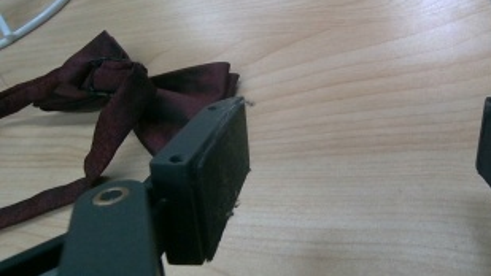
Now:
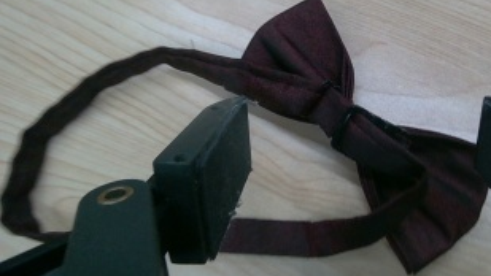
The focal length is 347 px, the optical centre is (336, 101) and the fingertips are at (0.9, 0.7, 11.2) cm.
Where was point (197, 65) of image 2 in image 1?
[11, 101]
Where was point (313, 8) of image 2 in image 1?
[103, 38]
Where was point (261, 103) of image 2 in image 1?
[67, 110]
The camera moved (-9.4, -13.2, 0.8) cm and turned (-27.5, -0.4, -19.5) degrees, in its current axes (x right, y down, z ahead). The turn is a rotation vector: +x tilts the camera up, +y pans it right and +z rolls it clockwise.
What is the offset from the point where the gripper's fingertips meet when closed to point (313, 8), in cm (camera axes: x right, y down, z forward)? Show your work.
Same point in image 1: (103, 38)
Lens distortion: small
With the camera's turn undone = (103, 38) rotated by (27.5, 0.4, 19.5) degrees = (111, -275)
Disparity in y = -275 - 8 = -283 px
Pixels from centre = -275 - 101 = -376 px
Depth = (focal length * move down - pixels from centre * move ahead) / disparity = (347 * (-13.2) - (-376) * 0.8) / (-283) = (-4580.4 - (-300.8)) / (-283) = -4279.6 / (-283) = 15.1 cm
Right of the camera = (x - centre x) * depth / focal length = (313 - 336) * 15.1 / 347 = -1.0 cm
Down from the camera = (y - centre y) * depth / focal length = (8 - 101) * 15.1 / 347 = -4.0 cm
From the fingertips = (right, down, depth) - fingertips = (-1.0, -4.0, 15.1) - (0.9, 0.7, 11.2) = (-1.9, -4.7, 3.9) cm
Between the fingers? no
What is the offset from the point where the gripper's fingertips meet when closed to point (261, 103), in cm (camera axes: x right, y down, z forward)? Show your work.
Same point in image 1: (67, 110)
Lens distortion: small
With the camera's turn undone = (67, 110) rotated by (27.5, 0.4, 19.5) degrees = (67, -179)
Disparity in y = -179 - 103 = -282 px
Pixels from centre = -179 - 101 = -280 px
Depth = (focal length * move down - pixels from centre * move ahead) / disparity = (347 * (-13.2) - (-280) * 0.8) / (-282) = (-4580.4 - (-224)) / (-282) = -4356.4 / (-282) = 15.4 cm
Right of the camera = (x - centre x) * depth / focal length = (261 - 336) * 15.4 / 347 = -3.3 cm
Down from the camera = (y - centre y) * depth / focal length = (103 - 101) * 15.4 / 347 = 0.1 cm
From the fingertips = (right, down, depth) - fingertips = (-3.3, 0.1, 15.4) - (0.9, 0.7, 11.2) = (-4.2, -0.6, 4.2) cm
Between the fingers? no
